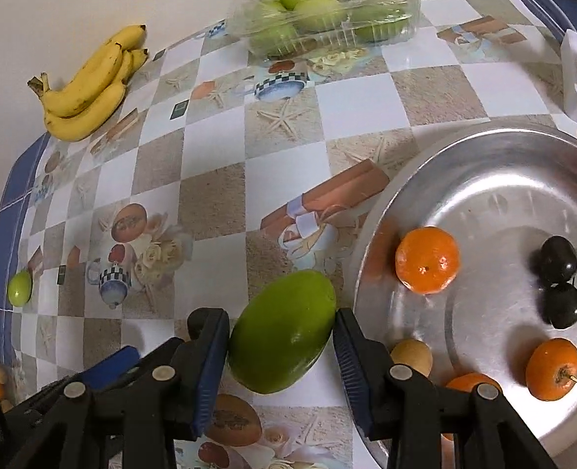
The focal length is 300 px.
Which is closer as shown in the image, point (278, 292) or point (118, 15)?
point (278, 292)

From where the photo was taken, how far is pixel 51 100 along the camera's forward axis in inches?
12.58

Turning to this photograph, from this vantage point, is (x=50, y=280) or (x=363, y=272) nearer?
(x=363, y=272)

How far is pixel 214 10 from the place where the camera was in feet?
1.065

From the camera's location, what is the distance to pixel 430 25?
22.4 cm

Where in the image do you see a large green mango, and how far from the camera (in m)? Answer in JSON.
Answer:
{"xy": [281, 339], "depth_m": 0.104}

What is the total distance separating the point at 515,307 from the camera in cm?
14.4

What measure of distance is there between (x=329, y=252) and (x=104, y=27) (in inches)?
17.82

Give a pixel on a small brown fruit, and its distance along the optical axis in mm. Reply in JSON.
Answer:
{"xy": [411, 356], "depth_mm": 142}

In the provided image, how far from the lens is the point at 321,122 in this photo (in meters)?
0.227

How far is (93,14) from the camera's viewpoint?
28.2 cm

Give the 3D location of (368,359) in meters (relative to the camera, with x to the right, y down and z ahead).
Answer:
(0.024, 0.037, 0.083)

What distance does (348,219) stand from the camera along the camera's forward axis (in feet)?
0.650

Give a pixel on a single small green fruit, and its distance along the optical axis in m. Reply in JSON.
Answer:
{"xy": [19, 288], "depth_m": 0.296}

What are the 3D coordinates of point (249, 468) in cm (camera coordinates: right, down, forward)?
(-2.6, 16.4, 16.4)

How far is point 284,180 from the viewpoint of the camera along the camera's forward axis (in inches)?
8.75

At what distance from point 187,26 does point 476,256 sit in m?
0.446

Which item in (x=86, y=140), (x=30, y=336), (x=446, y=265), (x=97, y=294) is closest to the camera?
(x=446, y=265)

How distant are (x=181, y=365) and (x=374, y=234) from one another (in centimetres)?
11.6

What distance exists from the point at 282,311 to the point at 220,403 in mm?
130
